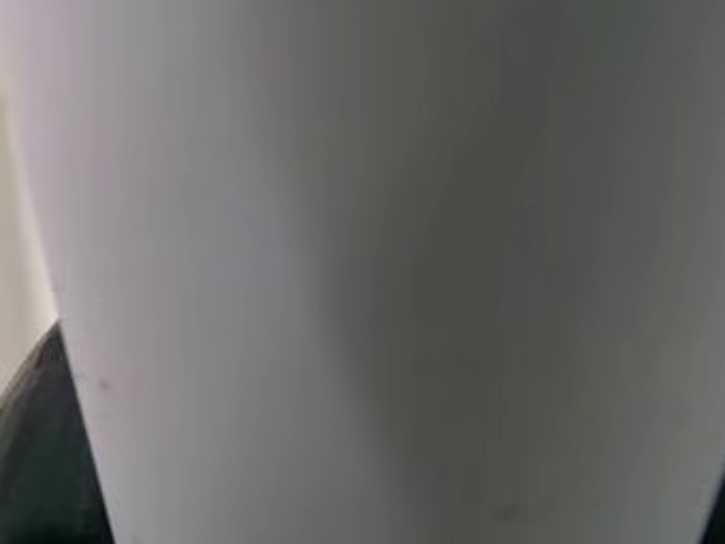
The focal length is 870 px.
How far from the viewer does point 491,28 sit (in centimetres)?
4.8

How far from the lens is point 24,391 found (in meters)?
0.066

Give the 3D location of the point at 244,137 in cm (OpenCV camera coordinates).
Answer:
(-0.7, -0.8, 5.1)

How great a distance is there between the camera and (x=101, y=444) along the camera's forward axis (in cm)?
6.0

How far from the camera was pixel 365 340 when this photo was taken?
0.058 meters

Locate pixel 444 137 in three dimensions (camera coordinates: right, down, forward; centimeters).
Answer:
(0.5, -0.8, 5.2)

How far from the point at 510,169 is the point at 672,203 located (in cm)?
1.1

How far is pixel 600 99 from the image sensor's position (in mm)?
51

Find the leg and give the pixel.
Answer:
(401, 182)

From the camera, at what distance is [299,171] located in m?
0.052

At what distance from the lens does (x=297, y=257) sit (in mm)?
55

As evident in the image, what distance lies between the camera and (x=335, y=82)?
0.163 ft
